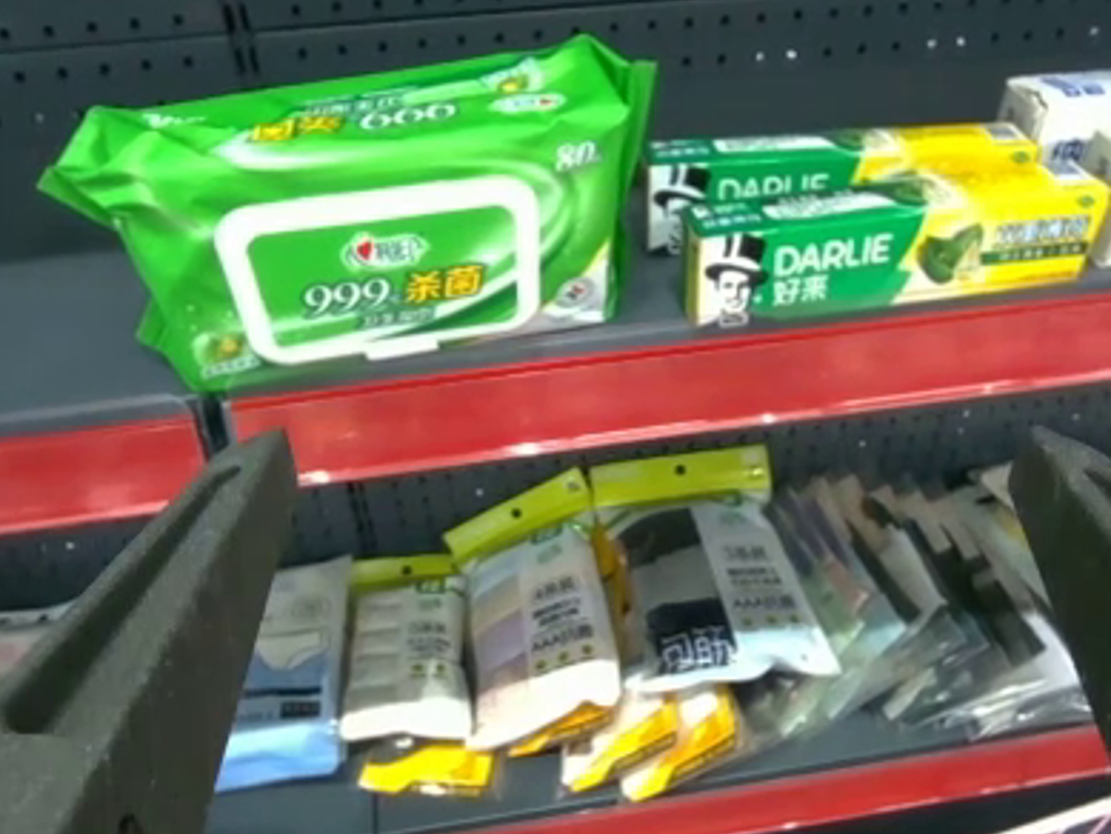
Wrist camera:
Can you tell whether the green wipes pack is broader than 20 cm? no
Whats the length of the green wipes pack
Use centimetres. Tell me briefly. Measured along its longest side, the green wipes pack is about 18.9 cm.
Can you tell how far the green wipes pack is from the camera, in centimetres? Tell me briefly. Measured from the camera, the green wipes pack is 34.9 cm away.
